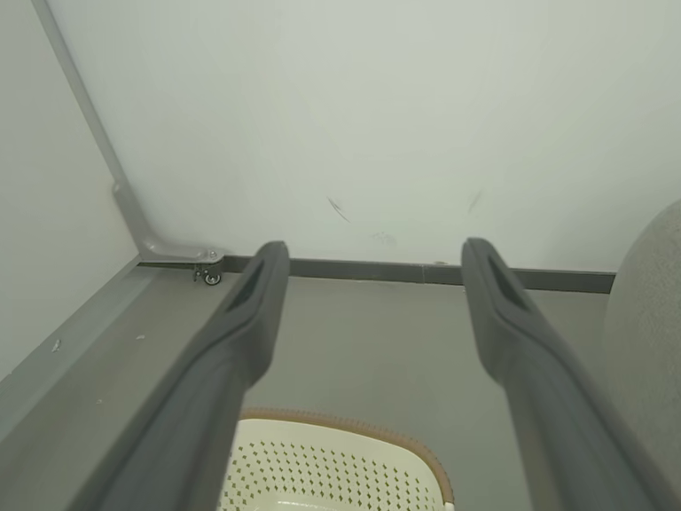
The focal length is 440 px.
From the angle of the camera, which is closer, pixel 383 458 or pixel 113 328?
pixel 383 458

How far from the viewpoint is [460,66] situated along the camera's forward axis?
0.676m

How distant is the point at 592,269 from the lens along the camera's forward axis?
31.97 inches

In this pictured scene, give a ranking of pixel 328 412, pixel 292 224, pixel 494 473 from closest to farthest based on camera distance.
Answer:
pixel 494 473, pixel 328 412, pixel 292 224

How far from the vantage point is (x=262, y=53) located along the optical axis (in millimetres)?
762

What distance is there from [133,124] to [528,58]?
770mm

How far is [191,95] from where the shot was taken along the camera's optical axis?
85.0cm

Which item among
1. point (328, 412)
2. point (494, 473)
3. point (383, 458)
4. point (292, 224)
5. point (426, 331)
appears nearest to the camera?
point (383, 458)

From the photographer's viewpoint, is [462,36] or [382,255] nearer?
[462,36]

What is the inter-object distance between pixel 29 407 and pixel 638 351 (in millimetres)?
994

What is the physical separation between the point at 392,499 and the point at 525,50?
2.134ft

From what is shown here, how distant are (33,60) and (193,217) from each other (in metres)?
0.420

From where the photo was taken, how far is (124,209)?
1035mm

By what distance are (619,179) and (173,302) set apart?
93.3 centimetres

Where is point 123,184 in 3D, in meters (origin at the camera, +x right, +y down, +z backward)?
(-0.502, -0.165, -1.023)

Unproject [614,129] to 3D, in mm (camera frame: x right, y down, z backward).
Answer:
(421, -195, -659)

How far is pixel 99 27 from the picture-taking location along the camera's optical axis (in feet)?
2.712

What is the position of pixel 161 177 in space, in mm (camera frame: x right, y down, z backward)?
(-401, -174, -993)

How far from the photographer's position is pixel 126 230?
3.447 feet

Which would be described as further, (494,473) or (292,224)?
(292,224)

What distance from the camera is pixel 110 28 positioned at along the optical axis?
2.697 feet

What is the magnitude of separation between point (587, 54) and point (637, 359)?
17.25 inches

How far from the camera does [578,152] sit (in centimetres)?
69.5
